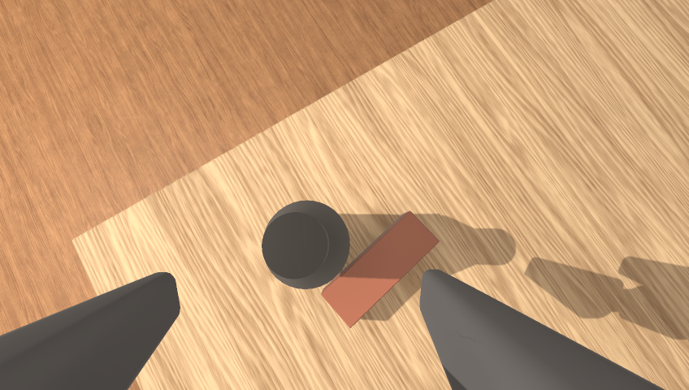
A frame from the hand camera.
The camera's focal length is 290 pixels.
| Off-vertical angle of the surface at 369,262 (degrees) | 90 degrees |
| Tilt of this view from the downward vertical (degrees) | 9 degrees |
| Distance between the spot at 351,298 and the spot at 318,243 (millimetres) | 112 mm |
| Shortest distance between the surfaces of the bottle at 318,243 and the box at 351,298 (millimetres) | 7 mm |
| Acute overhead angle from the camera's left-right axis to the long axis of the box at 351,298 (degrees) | 42 degrees |
